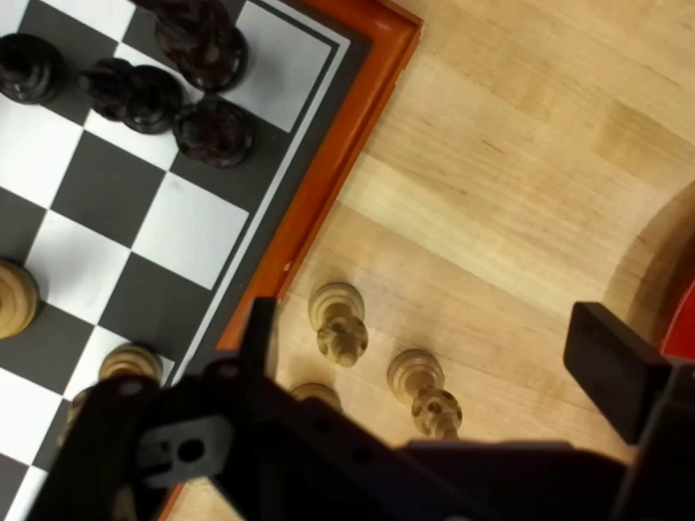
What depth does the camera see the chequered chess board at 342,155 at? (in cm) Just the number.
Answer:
23.6
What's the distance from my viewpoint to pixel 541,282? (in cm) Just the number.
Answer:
27.0
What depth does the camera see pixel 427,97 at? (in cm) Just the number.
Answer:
24.9
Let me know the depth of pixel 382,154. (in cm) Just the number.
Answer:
25.2
